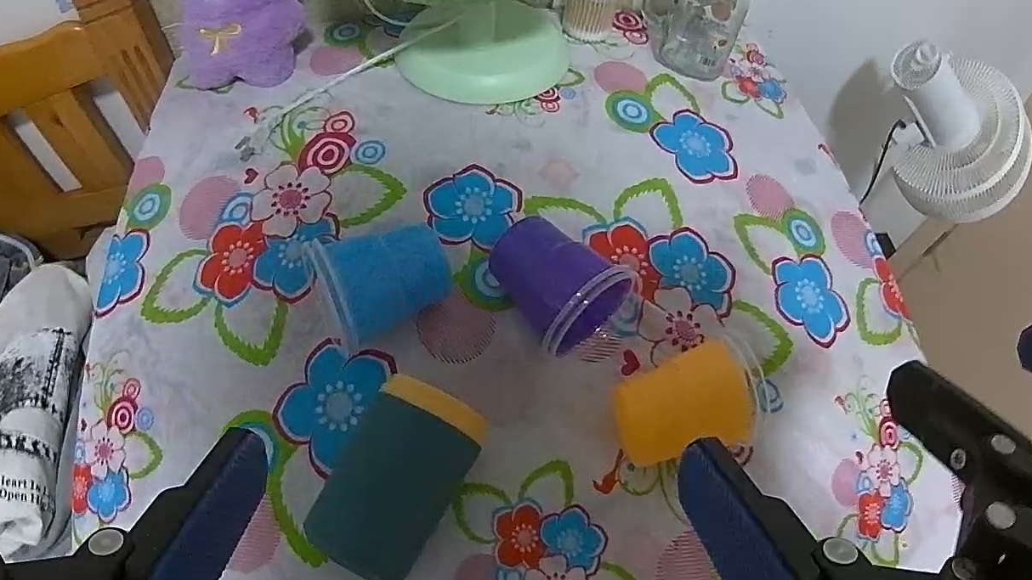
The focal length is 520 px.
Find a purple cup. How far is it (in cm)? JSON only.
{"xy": [565, 290], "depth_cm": 29.4}
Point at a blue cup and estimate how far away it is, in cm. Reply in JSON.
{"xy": [377, 282], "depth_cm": 30.6}
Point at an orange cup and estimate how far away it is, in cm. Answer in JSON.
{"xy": [698, 393], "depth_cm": 27.0}
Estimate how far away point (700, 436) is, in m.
0.269
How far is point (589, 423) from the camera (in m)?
0.323
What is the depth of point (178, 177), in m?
0.421
